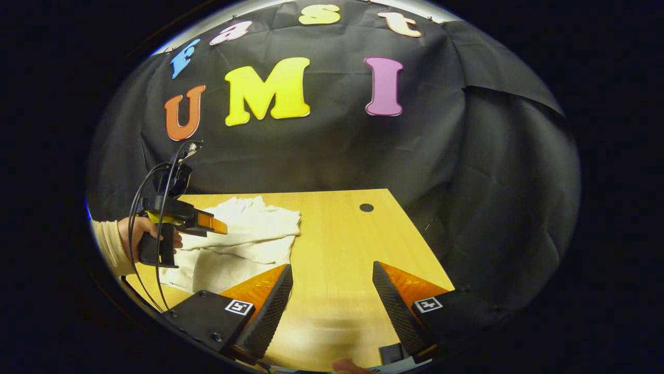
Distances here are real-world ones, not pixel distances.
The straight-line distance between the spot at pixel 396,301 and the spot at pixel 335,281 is 33 cm.
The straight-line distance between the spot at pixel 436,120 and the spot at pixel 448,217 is 57 cm.
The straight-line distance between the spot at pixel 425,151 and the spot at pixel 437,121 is 19 cm.
